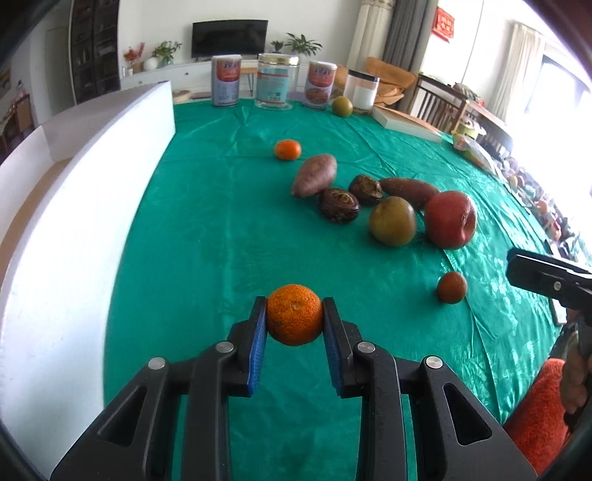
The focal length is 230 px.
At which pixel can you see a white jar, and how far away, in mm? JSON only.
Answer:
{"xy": [361, 90], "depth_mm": 452}

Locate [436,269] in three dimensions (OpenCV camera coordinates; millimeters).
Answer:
(153, 27, 210)

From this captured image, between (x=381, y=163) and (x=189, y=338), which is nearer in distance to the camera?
(x=189, y=338)

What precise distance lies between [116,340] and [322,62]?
23.01 inches

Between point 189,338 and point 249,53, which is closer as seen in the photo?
point 189,338

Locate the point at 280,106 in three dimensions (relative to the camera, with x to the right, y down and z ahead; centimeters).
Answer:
(-2.7, -29.8, 42.7)

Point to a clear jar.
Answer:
(278, 82)

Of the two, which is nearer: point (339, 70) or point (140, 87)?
point (140, 87)

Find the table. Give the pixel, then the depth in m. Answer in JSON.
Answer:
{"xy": [222, 222], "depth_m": 0.209}

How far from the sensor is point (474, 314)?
178mm

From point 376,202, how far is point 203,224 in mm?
186

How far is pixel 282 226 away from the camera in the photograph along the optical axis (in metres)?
0.216

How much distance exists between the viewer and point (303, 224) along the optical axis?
8.74 inches

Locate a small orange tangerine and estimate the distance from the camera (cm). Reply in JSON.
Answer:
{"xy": [294, 315], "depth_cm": 11.1}

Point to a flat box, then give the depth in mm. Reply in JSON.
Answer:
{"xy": [407, 124], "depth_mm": 470}

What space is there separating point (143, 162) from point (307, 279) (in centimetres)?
21.9

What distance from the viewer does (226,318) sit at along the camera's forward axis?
15.3 centimetres

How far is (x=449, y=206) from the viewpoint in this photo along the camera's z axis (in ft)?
0.642

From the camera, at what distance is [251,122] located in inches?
14.59

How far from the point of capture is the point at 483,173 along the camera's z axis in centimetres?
46.5

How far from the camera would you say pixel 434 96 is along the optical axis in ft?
5.211

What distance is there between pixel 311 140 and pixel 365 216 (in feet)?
0.593

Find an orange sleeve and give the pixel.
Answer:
[537, 418]
